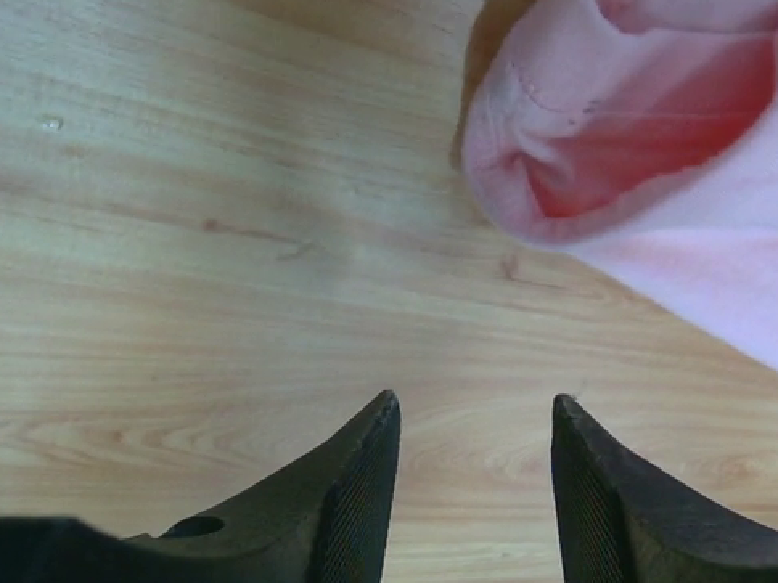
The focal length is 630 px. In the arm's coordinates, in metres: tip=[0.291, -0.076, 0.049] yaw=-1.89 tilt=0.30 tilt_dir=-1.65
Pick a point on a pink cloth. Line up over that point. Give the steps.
Pink cloth: pixel (733, 119)
Going straight down, the gripper lands at: (434, 300)
Gap right in the picture: about 0.076 m
Gap up in the picture: about 0.046 m
Picture right, in the arm's axes = (cos(yaw), sin(yaw)) = (cos(-1.89), sin(-1.89)) = (-0.314, -0.949)
Picture up, in the arm's axes = (-sin(yaw), cos(yaw)) = (0.949, -0.314)
Move = gap right * picture right + gap up * picture up = 0.076 * (-0.314, -0.949) + 0.046 * (0.949, -0.314) = (0.020, -0.087) m
Target = tip + move = (0.291, -0.076) + (0.020, -0.087) = (0.311, -0.163) m
Length of the move = sqrt(0.020^2 + (-0.087)^2) = 0.089 m
Already lined up (within 0.02 m)? 0.089 >= 0.02, so no
